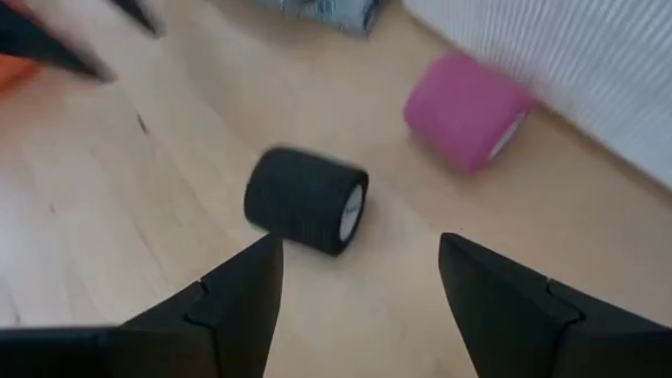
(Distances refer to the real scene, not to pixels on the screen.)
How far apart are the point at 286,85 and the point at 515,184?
0.540ft

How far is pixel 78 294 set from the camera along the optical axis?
24.0cm

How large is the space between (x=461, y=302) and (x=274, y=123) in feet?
0.635

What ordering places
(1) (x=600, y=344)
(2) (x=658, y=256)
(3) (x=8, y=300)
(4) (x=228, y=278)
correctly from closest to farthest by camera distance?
(1) (x=600, y=344), (4) (x=228, y=278), (2) (x=658, y=256), (3) (x=8, y=300)

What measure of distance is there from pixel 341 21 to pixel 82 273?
0.248 meters

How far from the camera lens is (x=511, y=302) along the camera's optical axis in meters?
0.073

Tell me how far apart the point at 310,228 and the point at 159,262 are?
4.64 inches

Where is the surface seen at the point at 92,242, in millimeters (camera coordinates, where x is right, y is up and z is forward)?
(-167, -37, 251)

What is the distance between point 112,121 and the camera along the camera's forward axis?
0.287 meters

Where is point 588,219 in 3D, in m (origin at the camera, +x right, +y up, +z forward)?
(0.134, -0.016, 0.196)

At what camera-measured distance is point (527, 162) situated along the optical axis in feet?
0.699

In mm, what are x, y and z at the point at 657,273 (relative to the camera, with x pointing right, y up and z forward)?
(158, -41, 181)

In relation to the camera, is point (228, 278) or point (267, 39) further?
point (267, 39)

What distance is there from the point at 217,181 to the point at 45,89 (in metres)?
0.203

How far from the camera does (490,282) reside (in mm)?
80

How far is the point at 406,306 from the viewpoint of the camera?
19.9 cm

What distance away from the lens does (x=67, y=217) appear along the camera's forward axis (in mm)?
263

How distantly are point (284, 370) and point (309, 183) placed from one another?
103mm

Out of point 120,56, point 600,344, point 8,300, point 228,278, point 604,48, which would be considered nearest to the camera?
point 600,344

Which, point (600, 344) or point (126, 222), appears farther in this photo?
point (126, 222)

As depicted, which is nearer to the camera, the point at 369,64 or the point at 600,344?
the point at 600,344

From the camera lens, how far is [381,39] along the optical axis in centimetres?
26.4

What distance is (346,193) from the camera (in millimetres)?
179
